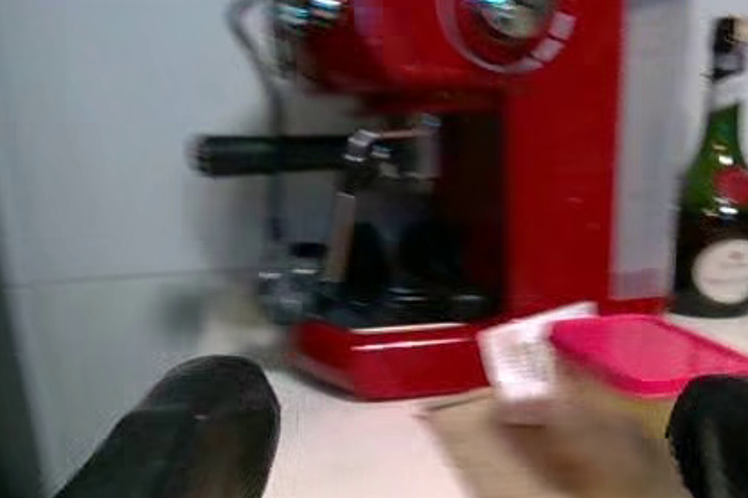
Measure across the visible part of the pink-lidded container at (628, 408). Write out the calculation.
Real size ~ 8.7 cm
Edge pixels: (589, 495), (667, 323)
Size in the image = sqrt((667 - 589)**2 + (495 - 323)**2) = 189 px
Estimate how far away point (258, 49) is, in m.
0.469
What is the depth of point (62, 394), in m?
0.633
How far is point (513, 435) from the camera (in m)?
0.386
